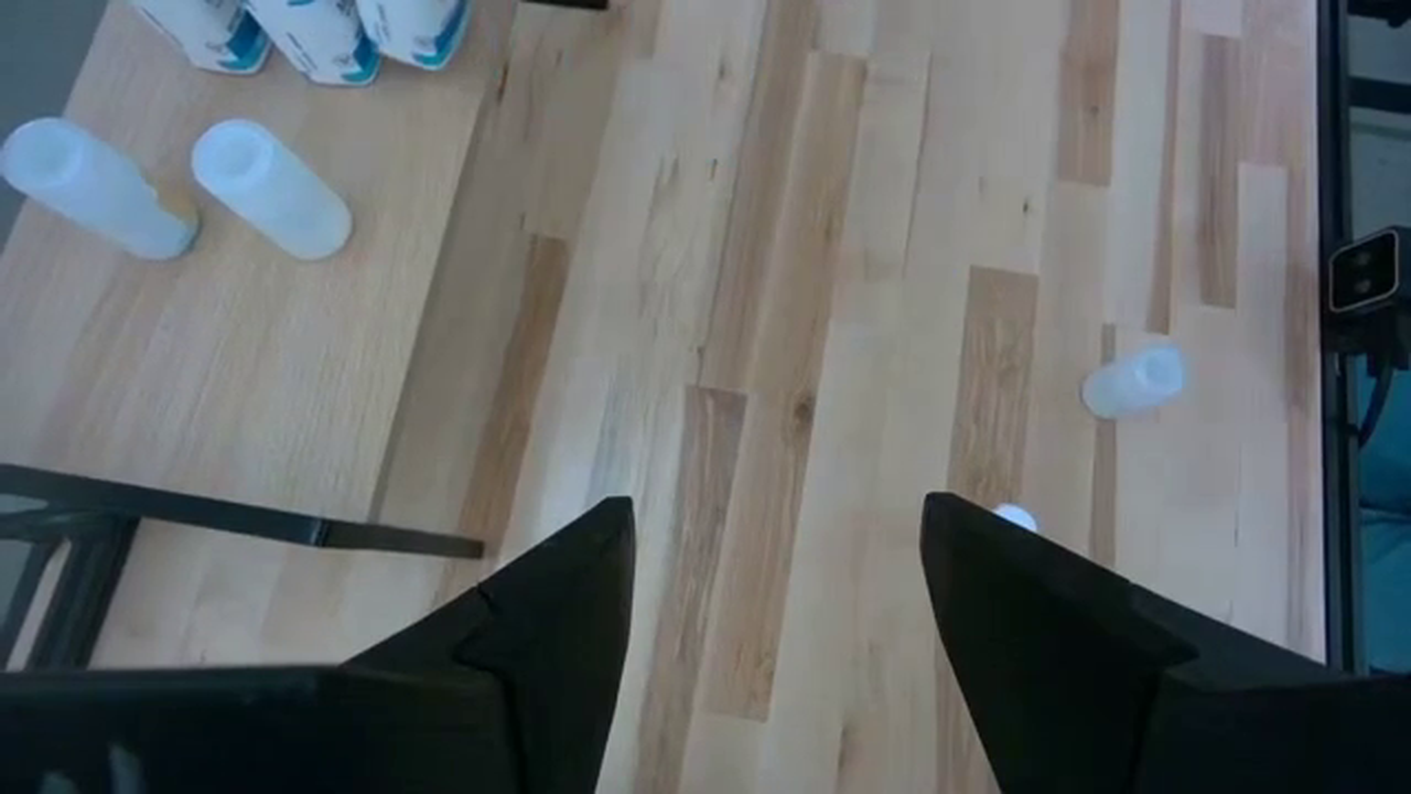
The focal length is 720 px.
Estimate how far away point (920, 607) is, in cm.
42.8
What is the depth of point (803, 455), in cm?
44.9
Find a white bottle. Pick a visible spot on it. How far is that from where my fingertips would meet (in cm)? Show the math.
Where the fingertips would meet: pixel (778, 530), depth ~ 11.0 cm
White bottle: pixel (67, 168), depth ~ 26.4 cm
Forward = object depth - fingertip depth = 26.4 - 11.0 = 15.4 cm
Right of the fingertips ~ -25.1 cm
Down from the fingertips ~ -10.7 cm
Total distance = sqrt(forward**2 + right**2 + down**2) = sqrt(15.4**2 + (-25.1)**2 + (-10.7)**2) = 31.3 cm
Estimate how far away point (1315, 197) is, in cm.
48.9
